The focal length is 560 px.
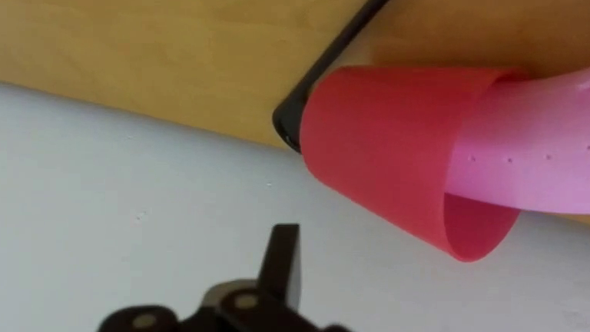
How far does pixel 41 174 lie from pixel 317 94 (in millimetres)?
330

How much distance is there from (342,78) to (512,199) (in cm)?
8.8

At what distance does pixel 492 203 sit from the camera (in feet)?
0.70

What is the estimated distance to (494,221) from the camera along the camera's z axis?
22.8 centimetres

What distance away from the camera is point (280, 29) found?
11.59 inches

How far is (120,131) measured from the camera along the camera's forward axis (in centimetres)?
48.5

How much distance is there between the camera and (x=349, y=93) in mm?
233

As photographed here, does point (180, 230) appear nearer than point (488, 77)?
No

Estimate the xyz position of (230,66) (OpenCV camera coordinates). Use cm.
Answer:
(-3.8, -6.0, 34.6)

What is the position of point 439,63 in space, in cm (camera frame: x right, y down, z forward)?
(6.5, -4.6, 25.1)

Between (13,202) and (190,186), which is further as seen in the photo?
(13,202)

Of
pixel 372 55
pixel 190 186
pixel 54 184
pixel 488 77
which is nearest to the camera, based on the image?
pixel 488 77

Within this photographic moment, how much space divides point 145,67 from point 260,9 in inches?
5.70

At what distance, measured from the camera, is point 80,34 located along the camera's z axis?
427mm

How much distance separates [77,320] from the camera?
36.9 centimetres

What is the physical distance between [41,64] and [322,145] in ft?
1.19

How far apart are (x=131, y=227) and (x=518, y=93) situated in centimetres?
29.6

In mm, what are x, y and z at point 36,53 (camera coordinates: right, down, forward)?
(-216, -94, 499)

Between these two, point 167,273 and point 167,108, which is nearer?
point 167,273

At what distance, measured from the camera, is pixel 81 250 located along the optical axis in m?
0.41

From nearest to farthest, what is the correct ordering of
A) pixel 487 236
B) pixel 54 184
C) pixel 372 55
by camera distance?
pixel 487 236 → pixel 372 55 → pixel 54 184

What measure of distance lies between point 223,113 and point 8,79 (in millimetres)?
302

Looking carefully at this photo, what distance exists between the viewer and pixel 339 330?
0.10 metres
